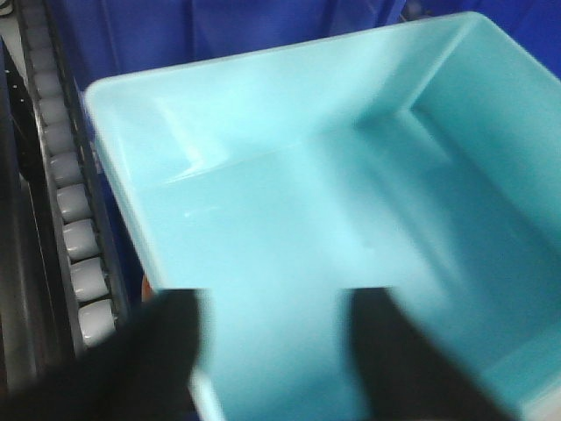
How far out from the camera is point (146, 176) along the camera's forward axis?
0.34 metres

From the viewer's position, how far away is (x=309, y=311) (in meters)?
0.32

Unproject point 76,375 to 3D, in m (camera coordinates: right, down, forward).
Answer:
(-0.033, 0.031, 0.073)

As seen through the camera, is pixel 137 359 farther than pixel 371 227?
No

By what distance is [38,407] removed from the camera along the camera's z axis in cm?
6.4

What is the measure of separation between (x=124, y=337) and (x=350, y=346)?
0.05m

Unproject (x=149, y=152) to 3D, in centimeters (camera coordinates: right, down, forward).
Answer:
(-9.0, -2.9, 32.0)

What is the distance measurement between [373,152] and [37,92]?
0.33 meters

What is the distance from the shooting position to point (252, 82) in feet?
1.04

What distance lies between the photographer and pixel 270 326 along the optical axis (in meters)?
0.31

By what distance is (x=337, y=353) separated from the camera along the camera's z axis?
303 millimetres

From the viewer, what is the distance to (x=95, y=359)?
7.8cm

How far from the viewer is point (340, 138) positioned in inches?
16.11

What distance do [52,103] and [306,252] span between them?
28.8cm

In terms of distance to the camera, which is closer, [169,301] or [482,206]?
[169,301]

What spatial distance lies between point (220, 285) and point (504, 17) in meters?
0.41

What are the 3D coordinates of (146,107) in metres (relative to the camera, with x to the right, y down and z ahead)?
(-0.083, -0.056, 0.289)

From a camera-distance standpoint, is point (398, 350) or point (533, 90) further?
point (533, 90)

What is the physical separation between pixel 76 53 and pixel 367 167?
0.26 meters

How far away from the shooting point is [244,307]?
1.017 feet
